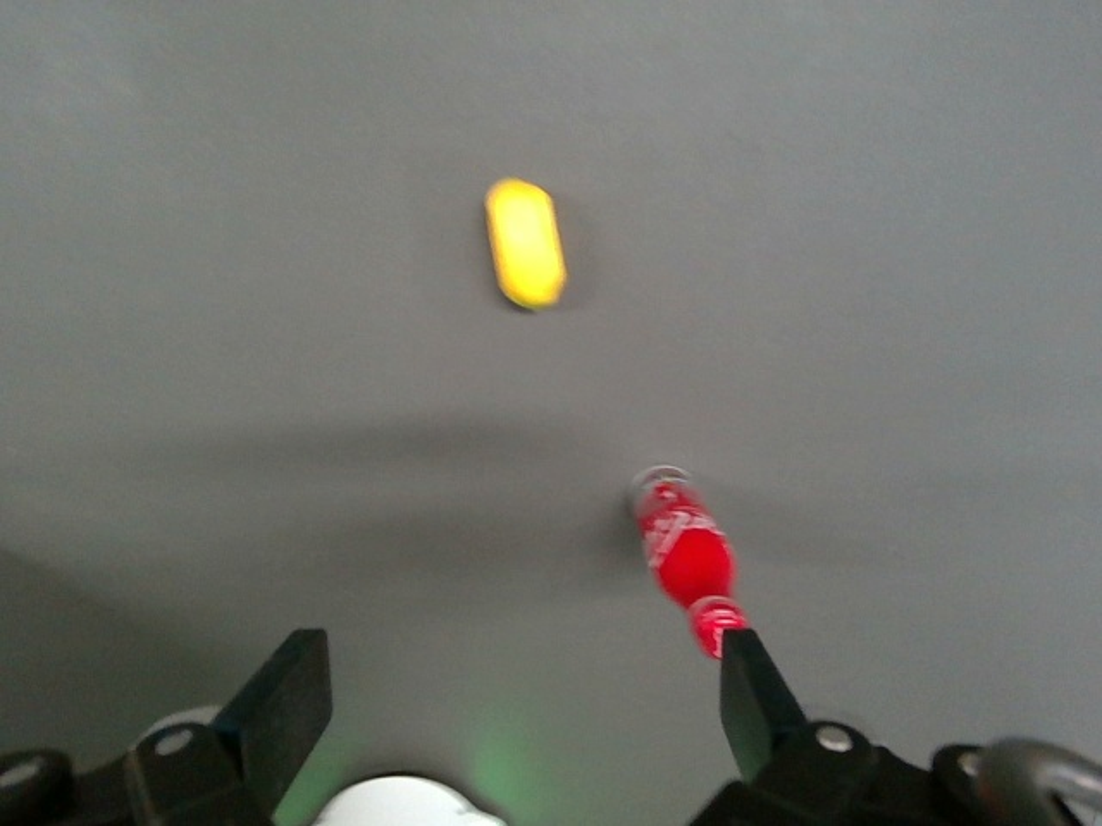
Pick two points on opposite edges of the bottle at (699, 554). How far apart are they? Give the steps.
True span ≈ 4.9 cm
Opposite edges: (656, 580), (726, 538)
Span in the image = √((726 - 656)² + (580 - 538)²) = 82 px
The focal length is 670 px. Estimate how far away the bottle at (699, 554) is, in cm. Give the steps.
Depth = focal length · true span / span in the image = 670 · 4.9 / 82 = 40.0 cm
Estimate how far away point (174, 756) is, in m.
0.093
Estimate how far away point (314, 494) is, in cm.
50.1
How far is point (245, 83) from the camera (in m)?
0.416
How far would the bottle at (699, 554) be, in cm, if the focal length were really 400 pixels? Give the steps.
Depth = focal length · true span / span in the image = 400 · 4.9 / 82 = 23.9 cm
